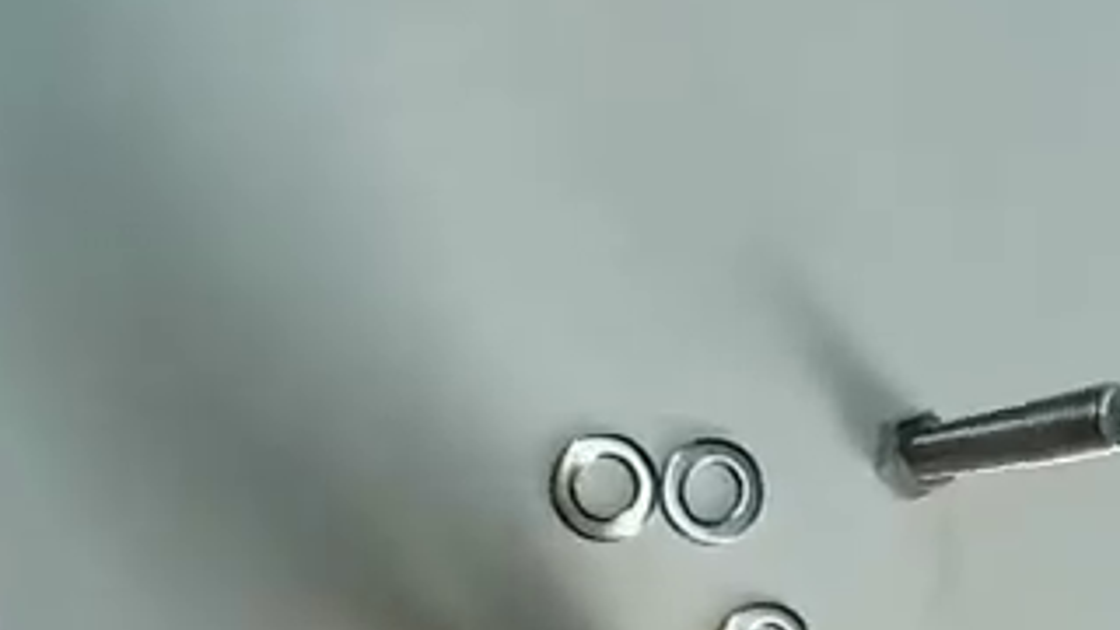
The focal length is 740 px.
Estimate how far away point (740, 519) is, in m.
0.130
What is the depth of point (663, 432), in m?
0.134
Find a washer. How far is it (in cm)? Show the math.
Pixel: (600, 449)
Opposite edges: (551, 488), (656, 488)
Apparent size = 656 - 551 = 105 px
Actual size ≈ 1.9 cm
Distance = focal length * actual size / apparent size = 740 * 1.9 / 105 = 13.4 cm
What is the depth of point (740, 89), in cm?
14.9
